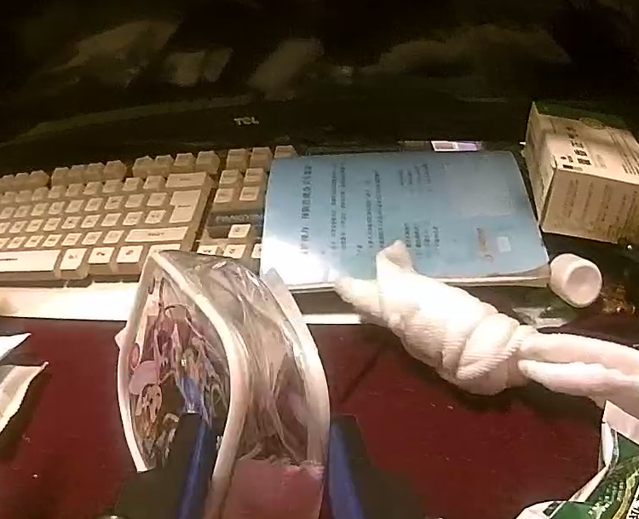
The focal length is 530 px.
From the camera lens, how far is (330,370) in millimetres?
276

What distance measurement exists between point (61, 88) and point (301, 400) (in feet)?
1.254

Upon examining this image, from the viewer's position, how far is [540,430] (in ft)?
0.740

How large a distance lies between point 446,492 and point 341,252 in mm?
154

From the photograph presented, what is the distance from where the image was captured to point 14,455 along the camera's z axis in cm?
23.7

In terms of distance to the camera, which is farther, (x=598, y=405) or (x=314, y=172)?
(x=314, y=172)

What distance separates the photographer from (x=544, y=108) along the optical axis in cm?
32.5

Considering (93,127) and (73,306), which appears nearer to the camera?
(73,306)

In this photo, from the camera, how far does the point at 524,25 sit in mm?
308

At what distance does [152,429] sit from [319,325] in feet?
0.544

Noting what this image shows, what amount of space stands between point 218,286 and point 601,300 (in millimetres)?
234

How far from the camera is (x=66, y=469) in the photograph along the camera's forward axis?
9.09 inches

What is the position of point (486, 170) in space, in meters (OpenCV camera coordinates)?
(0.116, -0.062, 0.345)

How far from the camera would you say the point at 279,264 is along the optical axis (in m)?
0.314

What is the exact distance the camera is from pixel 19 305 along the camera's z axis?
0.349 meters

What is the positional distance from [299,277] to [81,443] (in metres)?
0.156

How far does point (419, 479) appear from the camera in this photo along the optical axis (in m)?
0.215

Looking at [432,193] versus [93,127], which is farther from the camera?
[93,127]

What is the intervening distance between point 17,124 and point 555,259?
446mm

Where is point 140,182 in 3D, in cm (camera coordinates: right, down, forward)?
(-14.3, -6.3, 40.0)

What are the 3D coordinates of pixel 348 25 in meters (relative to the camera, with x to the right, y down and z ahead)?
(0.023, -0.161, 0.336)

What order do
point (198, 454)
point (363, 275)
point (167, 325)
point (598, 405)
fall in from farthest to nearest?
point (363, 275), point (598, 405), point (167, 325), point (198, 454)

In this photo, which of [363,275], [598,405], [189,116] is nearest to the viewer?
[598,405]
